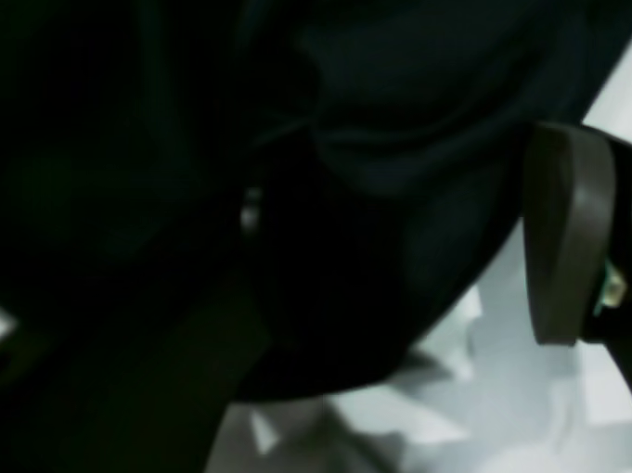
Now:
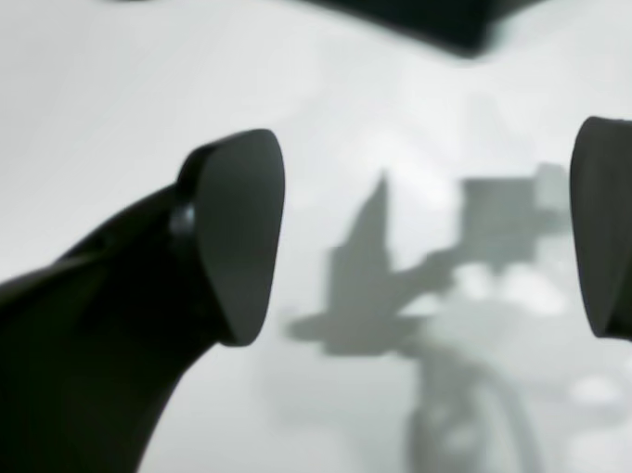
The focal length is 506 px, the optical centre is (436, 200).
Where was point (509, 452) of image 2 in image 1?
out of view
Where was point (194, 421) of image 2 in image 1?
out of view
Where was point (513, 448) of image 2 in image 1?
out of view
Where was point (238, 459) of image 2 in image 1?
out of view
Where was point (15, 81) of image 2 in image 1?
out of view
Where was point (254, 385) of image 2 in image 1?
out of view
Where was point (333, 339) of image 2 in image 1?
out of view
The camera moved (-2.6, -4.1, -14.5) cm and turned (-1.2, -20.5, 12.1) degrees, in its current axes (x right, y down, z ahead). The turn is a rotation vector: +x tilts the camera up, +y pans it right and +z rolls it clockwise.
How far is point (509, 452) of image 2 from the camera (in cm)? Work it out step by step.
In image 1: out of view, so can't triangulate
Depth by eye ≈ 26.4 cm
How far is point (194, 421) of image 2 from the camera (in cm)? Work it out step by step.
In image 1: out of view, so can't triangulate
Depth by eye ≈ 26.8 cm
